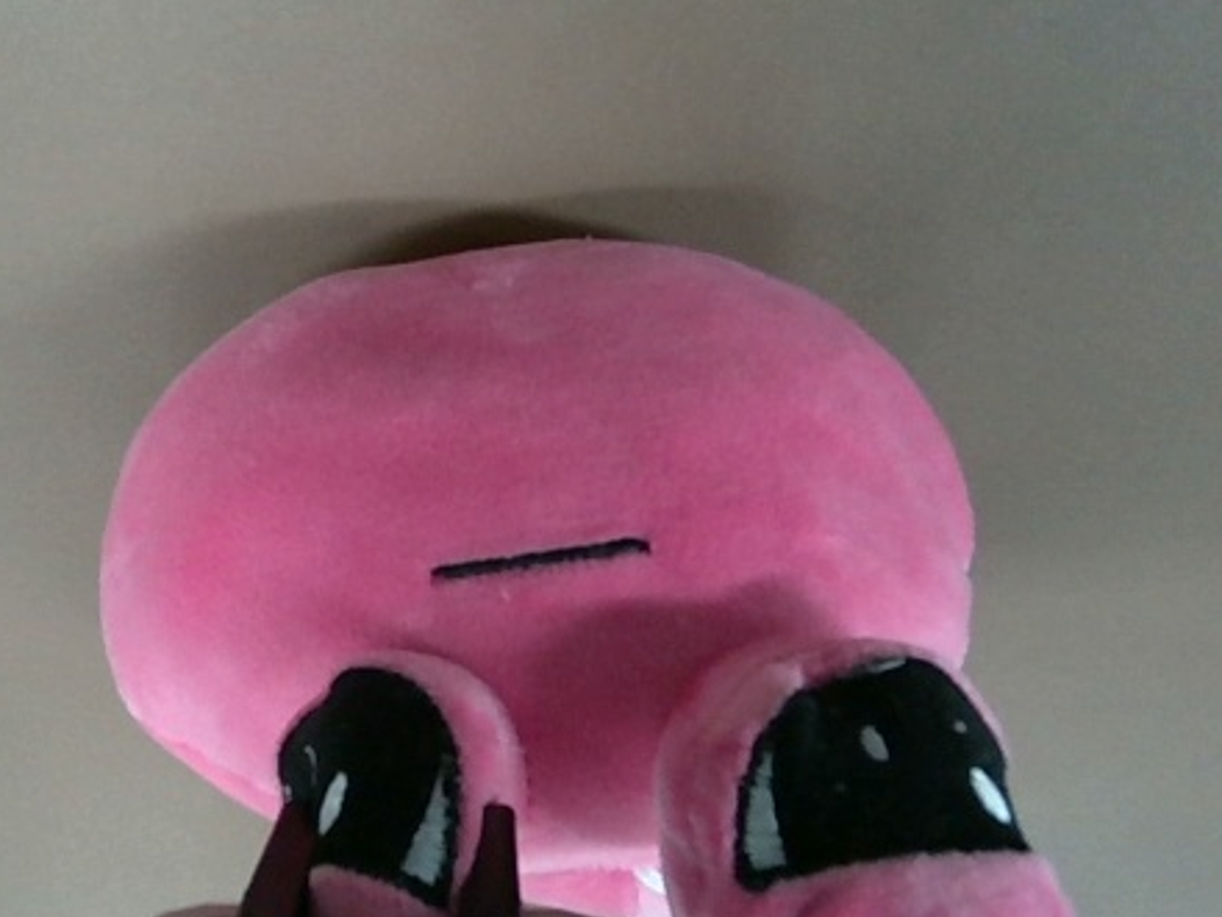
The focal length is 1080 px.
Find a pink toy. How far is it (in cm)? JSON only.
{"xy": [615, 515], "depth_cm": 17.6}
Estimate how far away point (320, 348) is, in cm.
19.8
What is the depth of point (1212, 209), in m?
0.28
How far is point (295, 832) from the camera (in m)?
0.15
